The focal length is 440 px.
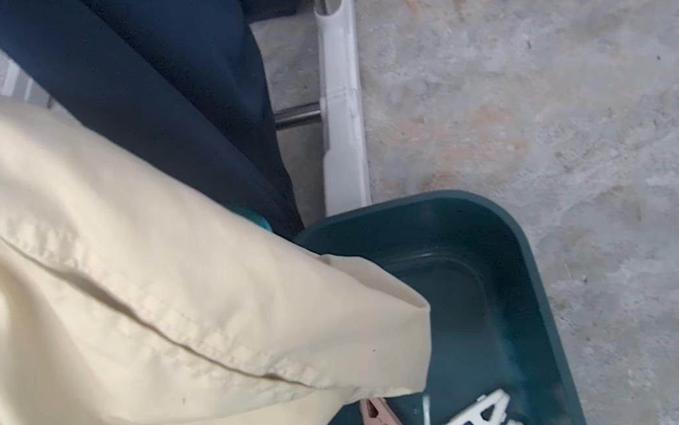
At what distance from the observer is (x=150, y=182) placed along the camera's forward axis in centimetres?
14.8

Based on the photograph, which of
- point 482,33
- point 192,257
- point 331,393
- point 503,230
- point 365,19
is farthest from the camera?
point 365,19

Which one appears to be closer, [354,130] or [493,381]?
[493,381]

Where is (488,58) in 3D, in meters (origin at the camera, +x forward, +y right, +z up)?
(0.428, 0.127, 0.122)

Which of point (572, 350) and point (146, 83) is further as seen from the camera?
point (572, 350)

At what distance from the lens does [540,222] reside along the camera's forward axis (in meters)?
0.354

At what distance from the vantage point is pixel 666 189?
1.143ft

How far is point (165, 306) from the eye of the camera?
5.63 inches

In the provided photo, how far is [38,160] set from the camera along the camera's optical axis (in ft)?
0.450

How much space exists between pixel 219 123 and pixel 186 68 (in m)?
0.045

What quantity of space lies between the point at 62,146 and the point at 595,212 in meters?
0.348

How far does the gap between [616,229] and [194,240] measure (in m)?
0.314

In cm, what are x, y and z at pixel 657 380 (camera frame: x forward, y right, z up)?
(29.4, 20.1, -10.2)

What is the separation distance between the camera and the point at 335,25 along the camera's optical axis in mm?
414

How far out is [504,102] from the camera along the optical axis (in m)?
0.406

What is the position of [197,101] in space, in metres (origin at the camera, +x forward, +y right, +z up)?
(0.247, -0.081, 0.056)

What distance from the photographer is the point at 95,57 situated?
16.7cm

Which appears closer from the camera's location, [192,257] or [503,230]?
[192,257]

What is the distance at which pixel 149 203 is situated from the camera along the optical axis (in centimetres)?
14.5

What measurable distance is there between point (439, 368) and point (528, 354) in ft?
0.197

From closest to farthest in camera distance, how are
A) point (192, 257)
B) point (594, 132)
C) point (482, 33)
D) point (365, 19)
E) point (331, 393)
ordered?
1. point (192, 257)
2. point (331, 393)
3. point (594, 132)
4. point (482, 33)
5. point (365, 19)

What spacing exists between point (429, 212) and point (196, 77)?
0.173 meters
